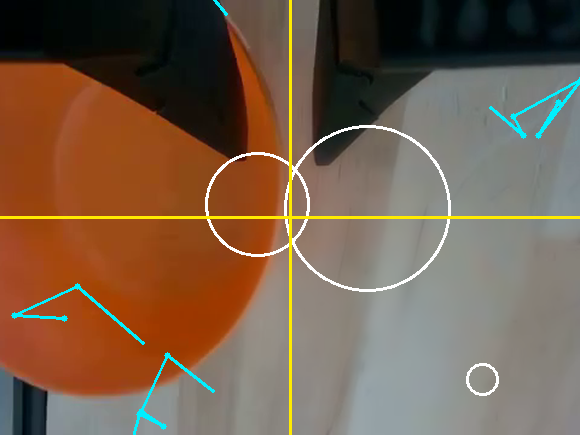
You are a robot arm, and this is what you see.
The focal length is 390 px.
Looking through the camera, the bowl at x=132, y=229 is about 14.4cm away.
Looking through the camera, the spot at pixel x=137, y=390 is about 10.9cm away.
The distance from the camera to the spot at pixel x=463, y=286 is 12.3cm.
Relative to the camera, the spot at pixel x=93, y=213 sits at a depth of 14.6cm.
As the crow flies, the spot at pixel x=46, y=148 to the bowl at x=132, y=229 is 4.1cm.
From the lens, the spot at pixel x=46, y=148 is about 14.2cm away.
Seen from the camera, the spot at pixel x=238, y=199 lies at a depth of 13.2cm.
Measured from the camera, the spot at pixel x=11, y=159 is 13.5cm away.
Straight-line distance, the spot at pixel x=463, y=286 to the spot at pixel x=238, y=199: 7.9cm.
